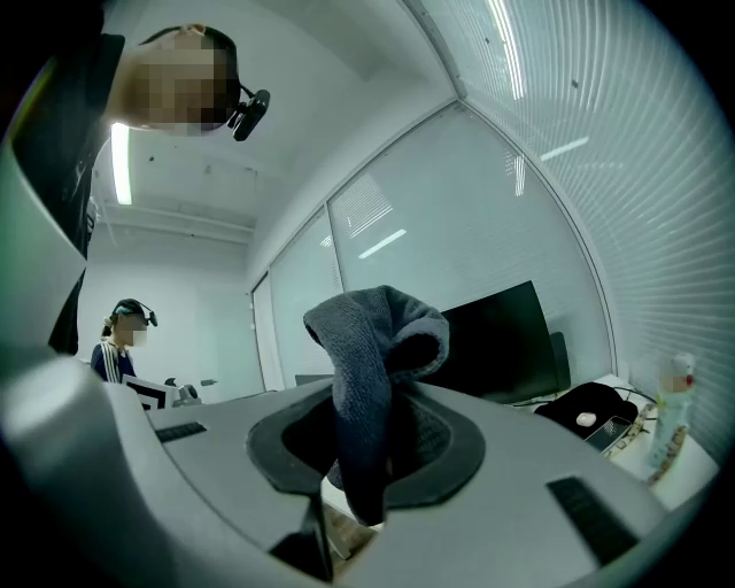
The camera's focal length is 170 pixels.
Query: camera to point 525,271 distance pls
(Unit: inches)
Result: About 23.1 in from the camera.
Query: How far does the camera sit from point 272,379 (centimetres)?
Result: The camera is 205.9 cm from point 272,379.
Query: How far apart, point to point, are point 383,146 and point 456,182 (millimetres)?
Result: Estimated: 681 mm.
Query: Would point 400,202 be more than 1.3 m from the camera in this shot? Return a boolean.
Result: False
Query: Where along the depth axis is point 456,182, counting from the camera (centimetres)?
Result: Maybe 78.2 cm.
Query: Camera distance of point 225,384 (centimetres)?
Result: Approximately 198.2 cm.
